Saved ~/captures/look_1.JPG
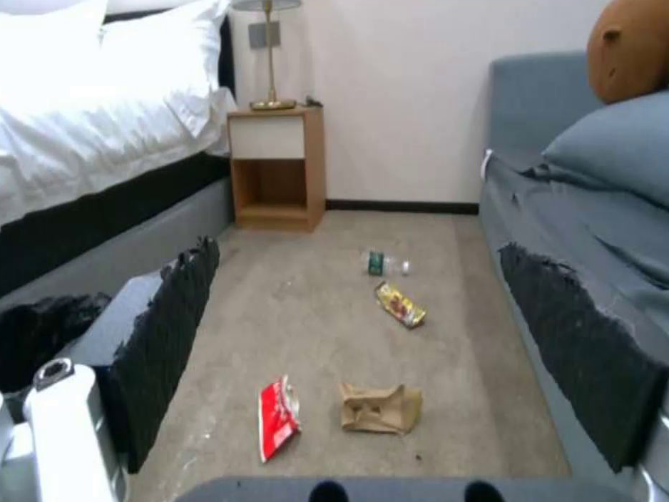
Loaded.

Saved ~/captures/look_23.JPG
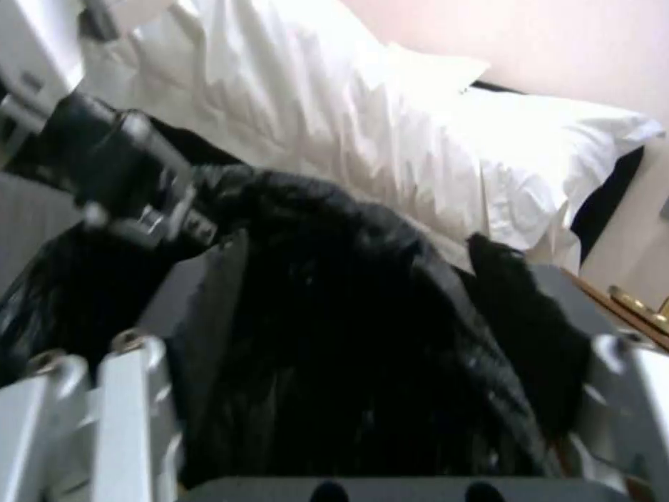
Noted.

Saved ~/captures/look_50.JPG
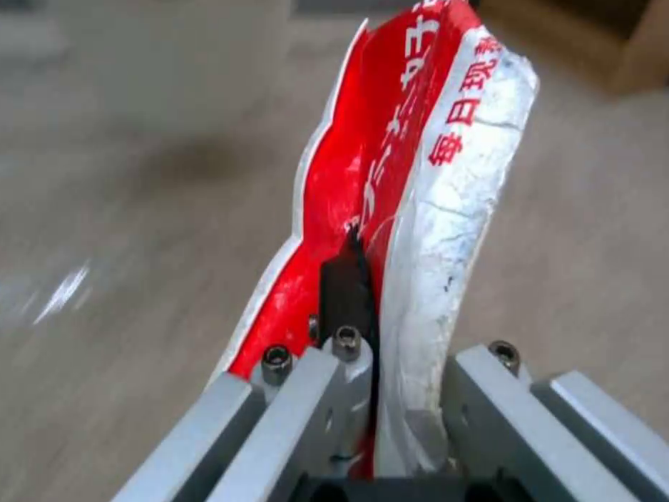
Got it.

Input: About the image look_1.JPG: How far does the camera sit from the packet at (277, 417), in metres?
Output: 0.73 m.
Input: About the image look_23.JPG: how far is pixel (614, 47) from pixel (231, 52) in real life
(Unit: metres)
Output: 1.41 m.
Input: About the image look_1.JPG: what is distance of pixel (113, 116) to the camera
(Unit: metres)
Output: 1.07 m.
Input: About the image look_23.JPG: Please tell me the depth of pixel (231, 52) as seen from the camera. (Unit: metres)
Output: 0.46 m.
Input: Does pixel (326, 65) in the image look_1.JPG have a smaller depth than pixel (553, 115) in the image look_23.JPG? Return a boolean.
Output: False
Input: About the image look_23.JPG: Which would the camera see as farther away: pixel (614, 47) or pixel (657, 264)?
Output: Pixel (614, 47).
